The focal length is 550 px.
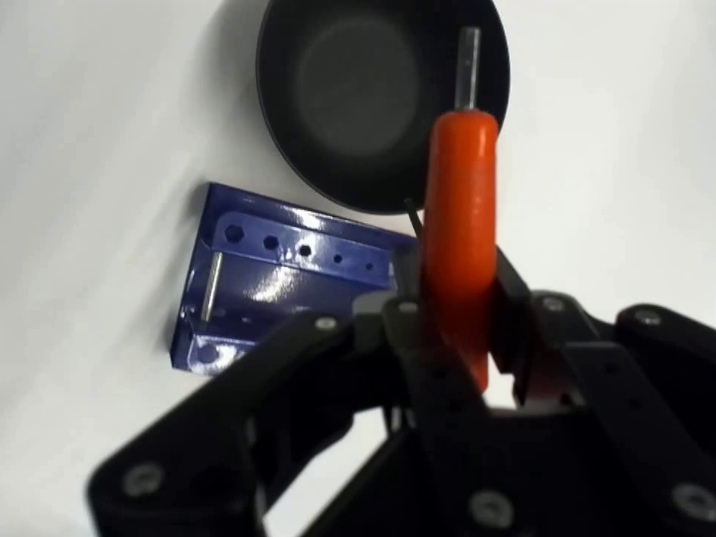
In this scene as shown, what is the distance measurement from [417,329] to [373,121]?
0.315 m

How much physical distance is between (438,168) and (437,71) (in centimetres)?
29.7

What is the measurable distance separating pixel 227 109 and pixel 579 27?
1.043 ft

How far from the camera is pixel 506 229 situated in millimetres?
470

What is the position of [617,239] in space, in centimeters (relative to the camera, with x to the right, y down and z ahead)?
(24.5, -2.8, 51.3)

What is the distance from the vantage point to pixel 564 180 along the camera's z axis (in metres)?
0.486

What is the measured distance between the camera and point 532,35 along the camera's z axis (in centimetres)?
46.1

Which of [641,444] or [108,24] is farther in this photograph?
[108,24]

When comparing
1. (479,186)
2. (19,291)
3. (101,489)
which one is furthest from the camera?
(19,291)

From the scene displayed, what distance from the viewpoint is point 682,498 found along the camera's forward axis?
6.8cm

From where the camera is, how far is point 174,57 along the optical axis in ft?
1.191

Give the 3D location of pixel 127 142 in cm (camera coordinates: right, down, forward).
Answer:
(-14.9, -8.1, 35.7)

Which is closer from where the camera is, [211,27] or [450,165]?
[450,165]

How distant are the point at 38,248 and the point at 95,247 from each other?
0.032 metres

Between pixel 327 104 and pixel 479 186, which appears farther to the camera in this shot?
pixel 327 104

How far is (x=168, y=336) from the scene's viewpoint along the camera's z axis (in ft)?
1.231

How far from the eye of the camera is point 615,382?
0.091 m

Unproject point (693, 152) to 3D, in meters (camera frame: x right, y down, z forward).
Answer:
(0.327, -0.113, 0.531)

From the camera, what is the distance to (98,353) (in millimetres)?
358

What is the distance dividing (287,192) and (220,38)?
111mm

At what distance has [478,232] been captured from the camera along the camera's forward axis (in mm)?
139

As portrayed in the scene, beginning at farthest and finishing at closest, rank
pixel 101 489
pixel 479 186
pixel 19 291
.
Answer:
1. pixel 19 291
2. pixel 479 186
3. pixel 101 489

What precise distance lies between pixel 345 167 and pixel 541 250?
201mm
